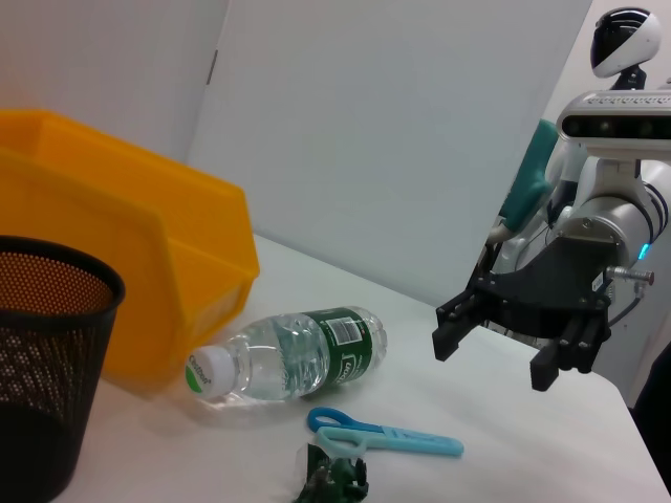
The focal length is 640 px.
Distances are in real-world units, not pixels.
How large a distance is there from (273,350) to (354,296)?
0.315 metres

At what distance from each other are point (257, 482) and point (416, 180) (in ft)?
1.626

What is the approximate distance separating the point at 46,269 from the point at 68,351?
0.222 ft

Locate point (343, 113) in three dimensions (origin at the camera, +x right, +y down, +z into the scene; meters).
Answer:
(0.019, -0.173, 0.789)

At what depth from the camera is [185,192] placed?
50.7 cm

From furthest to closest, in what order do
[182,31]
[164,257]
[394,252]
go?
1. [394,252]
2. [182,31]
3. [164,257]

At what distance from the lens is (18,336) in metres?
0.263

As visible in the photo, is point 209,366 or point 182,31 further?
point 182,31

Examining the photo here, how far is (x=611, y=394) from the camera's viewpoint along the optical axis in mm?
715

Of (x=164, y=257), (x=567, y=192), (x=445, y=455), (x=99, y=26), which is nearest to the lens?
(x=164, y=257)

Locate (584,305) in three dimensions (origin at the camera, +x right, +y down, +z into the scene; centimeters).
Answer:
(15.4, 3.1, 38.8)

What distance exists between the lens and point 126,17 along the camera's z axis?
597mm

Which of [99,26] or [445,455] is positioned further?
[99,26]

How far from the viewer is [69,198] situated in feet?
1.281

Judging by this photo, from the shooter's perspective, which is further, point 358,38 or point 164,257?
point 358,38

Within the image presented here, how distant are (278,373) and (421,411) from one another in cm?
15.2

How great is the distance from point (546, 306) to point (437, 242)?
1.336ft

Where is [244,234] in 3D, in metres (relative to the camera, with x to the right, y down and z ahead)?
(-0.066, -0.016, 0.507)

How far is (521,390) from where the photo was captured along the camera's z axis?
0.636m

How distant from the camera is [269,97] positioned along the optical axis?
0.806 m

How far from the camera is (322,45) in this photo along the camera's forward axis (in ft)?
2.551

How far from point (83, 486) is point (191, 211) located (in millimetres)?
240

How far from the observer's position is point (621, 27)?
1.827 metres
